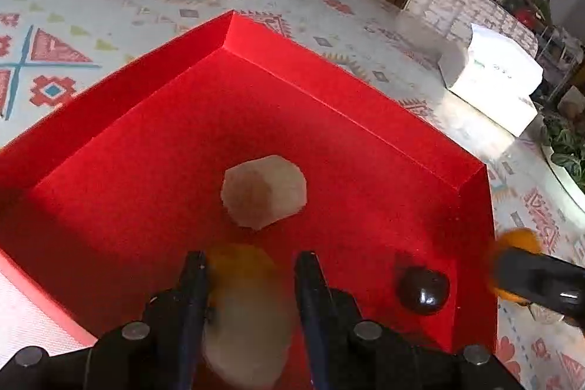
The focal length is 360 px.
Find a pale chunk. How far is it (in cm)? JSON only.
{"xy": [264, 190], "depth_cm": 16.0}
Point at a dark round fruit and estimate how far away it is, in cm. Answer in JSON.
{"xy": [422, 289], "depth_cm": 16.0}
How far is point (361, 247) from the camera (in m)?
0.191
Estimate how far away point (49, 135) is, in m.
0.143
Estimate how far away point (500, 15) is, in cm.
74.2
